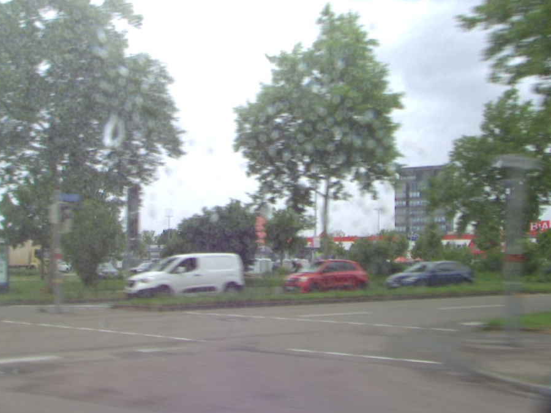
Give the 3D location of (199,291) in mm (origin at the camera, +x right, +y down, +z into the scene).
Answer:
(-2579, 2774, 20073)

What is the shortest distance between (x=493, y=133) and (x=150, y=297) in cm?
2972

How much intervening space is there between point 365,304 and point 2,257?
1616cm

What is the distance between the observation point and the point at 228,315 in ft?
55.2

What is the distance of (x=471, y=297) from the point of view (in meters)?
25.0

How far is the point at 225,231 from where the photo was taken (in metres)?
37.7

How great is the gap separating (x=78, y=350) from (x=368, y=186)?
27155mm

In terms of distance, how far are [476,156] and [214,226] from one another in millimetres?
18541

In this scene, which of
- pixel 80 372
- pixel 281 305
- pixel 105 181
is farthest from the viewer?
pixel 105 181

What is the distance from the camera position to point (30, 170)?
81.4 feet

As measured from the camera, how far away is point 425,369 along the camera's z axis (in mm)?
9214

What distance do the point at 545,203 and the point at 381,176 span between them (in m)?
14.3

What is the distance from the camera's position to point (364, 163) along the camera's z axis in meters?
32.3

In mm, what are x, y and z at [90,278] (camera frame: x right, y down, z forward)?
(-10855, 4025, 34286)

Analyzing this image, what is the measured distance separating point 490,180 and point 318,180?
13170 millimetres

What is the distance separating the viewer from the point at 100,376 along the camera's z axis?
795cm

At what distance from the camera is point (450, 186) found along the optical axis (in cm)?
4008

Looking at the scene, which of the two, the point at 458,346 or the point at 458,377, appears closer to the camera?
the point at 458,377

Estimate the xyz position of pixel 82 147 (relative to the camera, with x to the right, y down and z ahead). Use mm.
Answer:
(-9073, -2695, 27837)

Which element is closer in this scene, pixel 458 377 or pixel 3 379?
pixel 3 379

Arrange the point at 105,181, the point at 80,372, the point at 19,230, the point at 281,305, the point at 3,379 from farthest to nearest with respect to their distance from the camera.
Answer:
1. the point at 19,230
2. the point at 105,181
3. the point at 281,305
4. the point at 80,372
5. the point at 3,379

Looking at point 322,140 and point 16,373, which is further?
point 322,140

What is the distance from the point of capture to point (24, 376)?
7.83 metres
